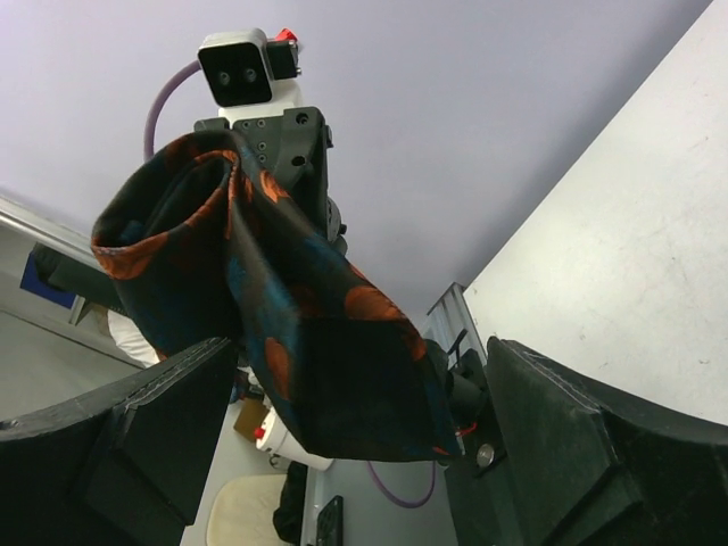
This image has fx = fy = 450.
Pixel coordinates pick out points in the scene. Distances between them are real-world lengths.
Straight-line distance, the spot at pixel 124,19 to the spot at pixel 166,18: 61 millimeters.
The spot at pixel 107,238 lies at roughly 162 millimeters from the camera.
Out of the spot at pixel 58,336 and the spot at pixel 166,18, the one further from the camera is the spot at pixel 58,336.
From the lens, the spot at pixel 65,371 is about 2542 millimeters away.
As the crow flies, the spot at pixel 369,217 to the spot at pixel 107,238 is 673 millimeters.
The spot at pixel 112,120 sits 708 millimeters from the camera.
